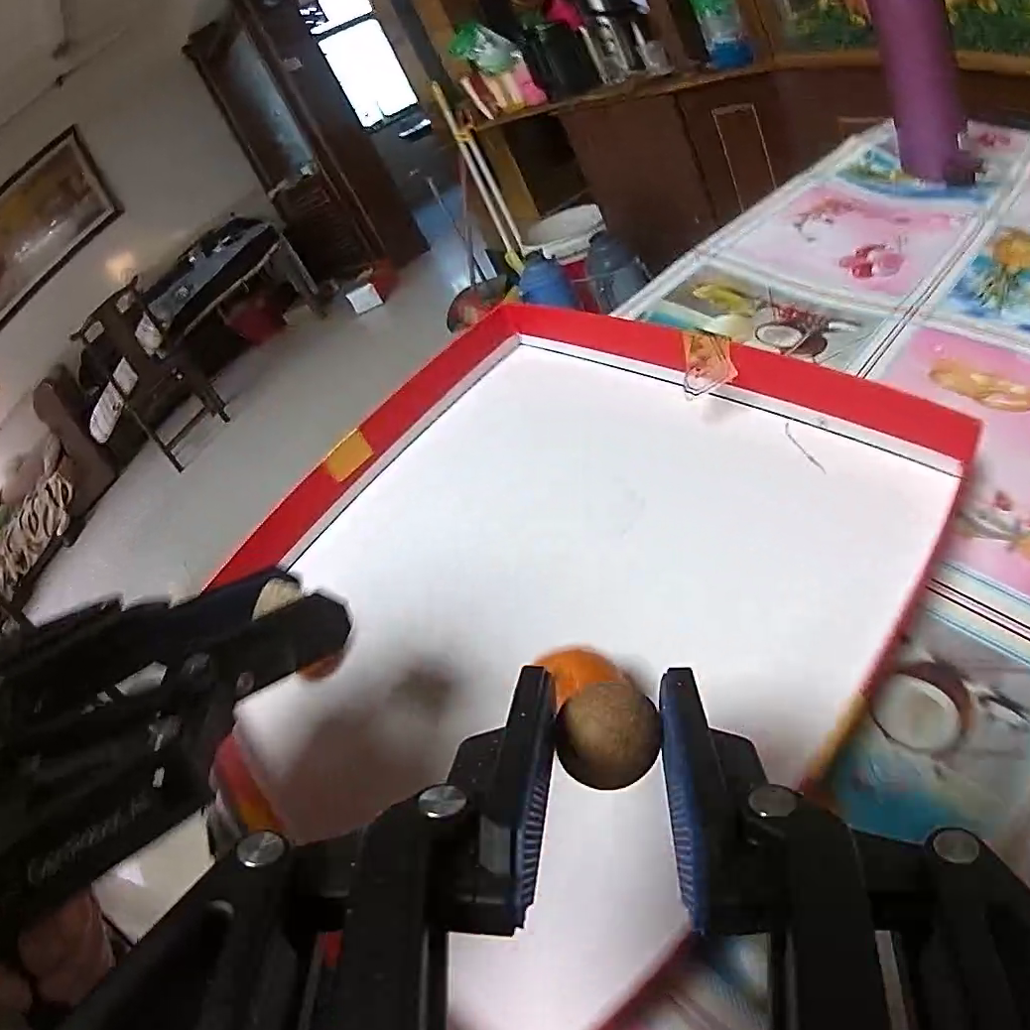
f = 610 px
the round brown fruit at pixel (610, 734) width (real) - 0.8 in.
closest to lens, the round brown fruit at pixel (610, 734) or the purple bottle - The round brown fruit.
